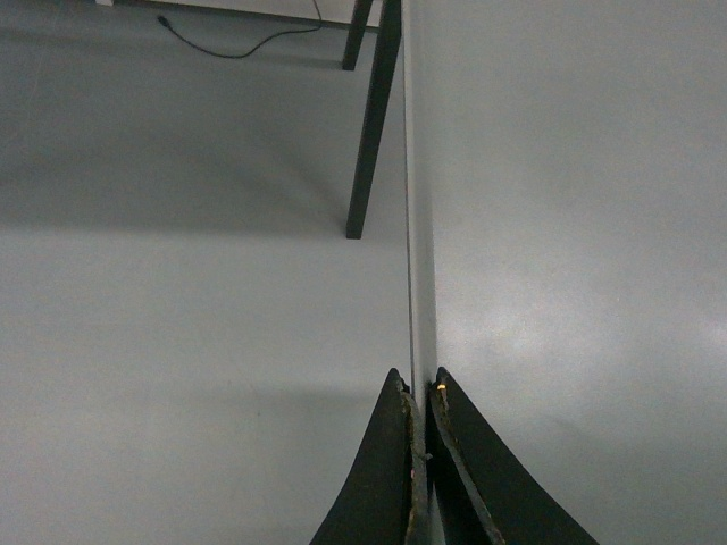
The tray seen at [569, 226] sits 12.6 centimeters from the camera.
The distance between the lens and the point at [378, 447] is 7.3 centimeters.
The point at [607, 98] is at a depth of 14.6 centimeters.
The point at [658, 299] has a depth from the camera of 12.1 centimeters.
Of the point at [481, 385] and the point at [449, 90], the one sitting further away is the point at [449, 90].
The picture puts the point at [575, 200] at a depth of 13.0 centimeters.
